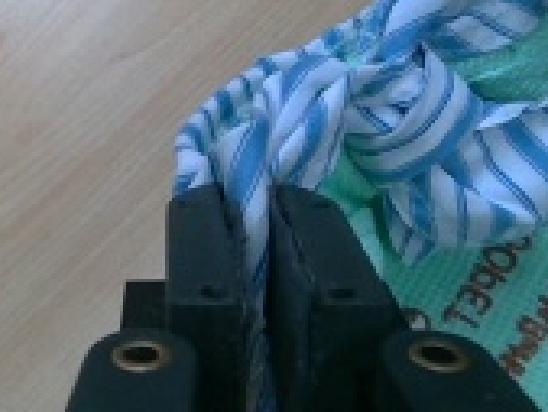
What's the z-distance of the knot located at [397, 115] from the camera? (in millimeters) about 115 millimeters
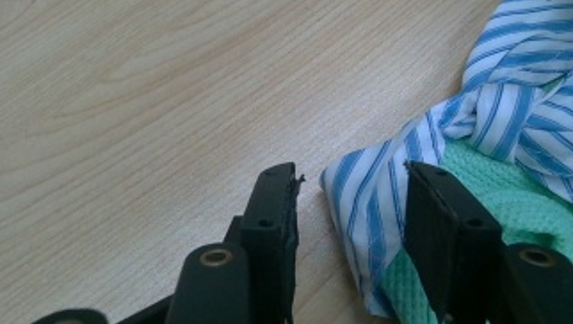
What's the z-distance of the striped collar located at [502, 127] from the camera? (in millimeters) about 119 millimeters
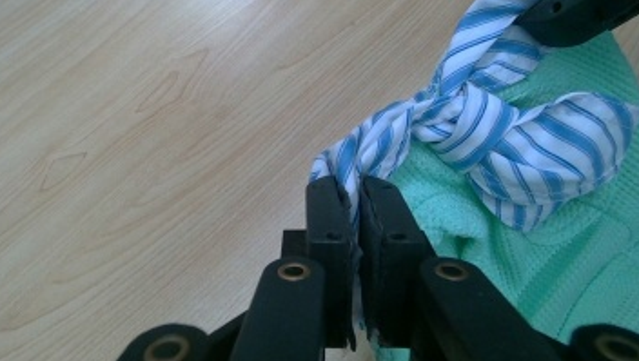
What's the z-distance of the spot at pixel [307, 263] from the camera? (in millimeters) about 73 millimeters
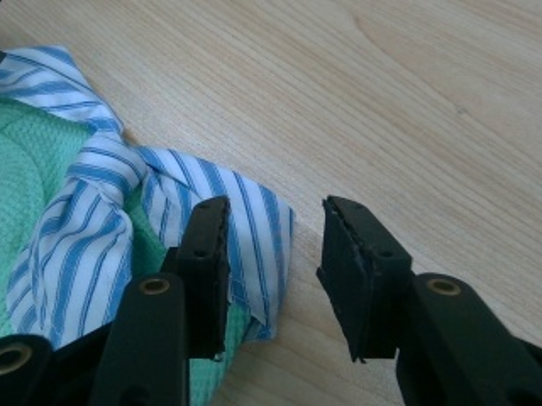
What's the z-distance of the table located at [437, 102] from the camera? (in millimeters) about 146 millimeters
